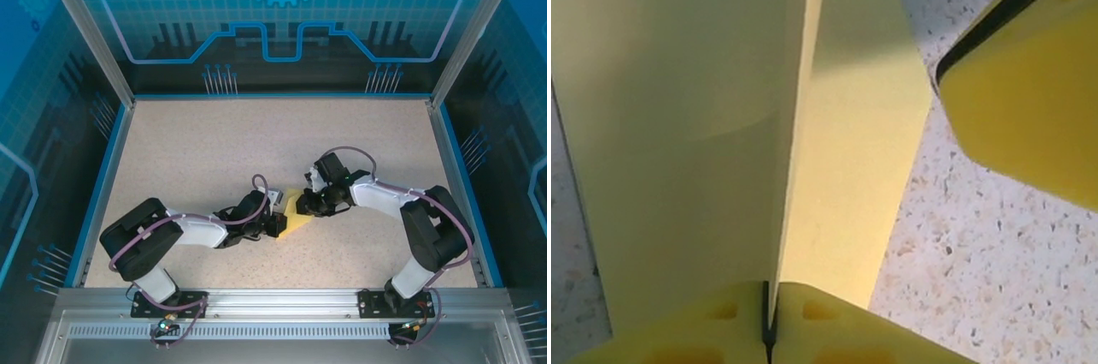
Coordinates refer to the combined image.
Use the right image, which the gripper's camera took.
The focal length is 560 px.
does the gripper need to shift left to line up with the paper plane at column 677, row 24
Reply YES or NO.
YES.
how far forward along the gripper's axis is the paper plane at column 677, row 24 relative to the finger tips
45 millimeters.
